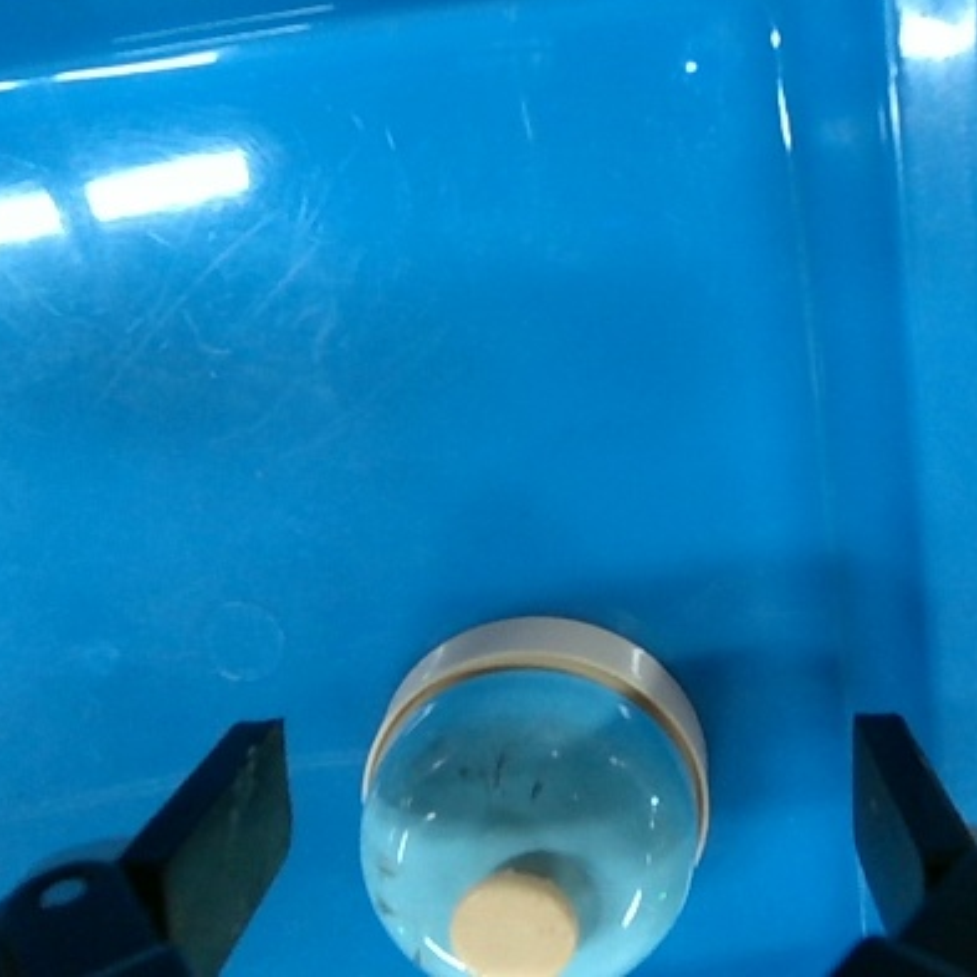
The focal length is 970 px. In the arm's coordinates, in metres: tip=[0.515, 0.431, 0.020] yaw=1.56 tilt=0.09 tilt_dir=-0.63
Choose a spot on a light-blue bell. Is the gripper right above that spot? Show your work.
Light-blue bell: pixel (538, 789)
Going straight down, the gripper lands at: (569, 734)
Gap right in the image ≈ -0.003 m
Gap up in the image ≈ -0.002 m
Image right, in the arm's axes = (cos(yaw), sin(yaw)) = (cos(1.56), sin(1.56)) = (0.011, 1.000)
Image up, in the arm's axes = (-sin(yaw), cos(yaw)) = (-1.000, 0.011)
Move = gap right * image right + gap up * image up = -0.003 * (0.011, 1.000) + (-0.002) * (-1.000, 0.011) = (0.002, -0.003) m
Target = tip + move = (0.515, 0.431) + (0.002, -0.003) = (0.517, 0.428) m
Length of the move = sqrt(0.002^2 + (-0.003)^2) = 0.004 m
Lined up (within 0.02 m)? 0.004 < 0.02, so yes
